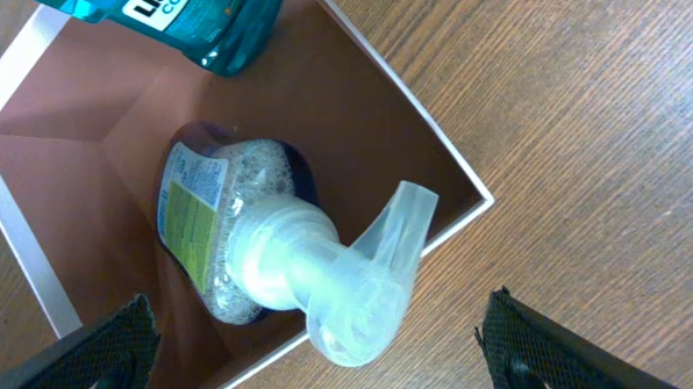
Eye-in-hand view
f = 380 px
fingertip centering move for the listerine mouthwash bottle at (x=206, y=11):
5.6cm to the left; 6.6cm up
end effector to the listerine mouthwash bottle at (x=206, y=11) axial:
13.0cm
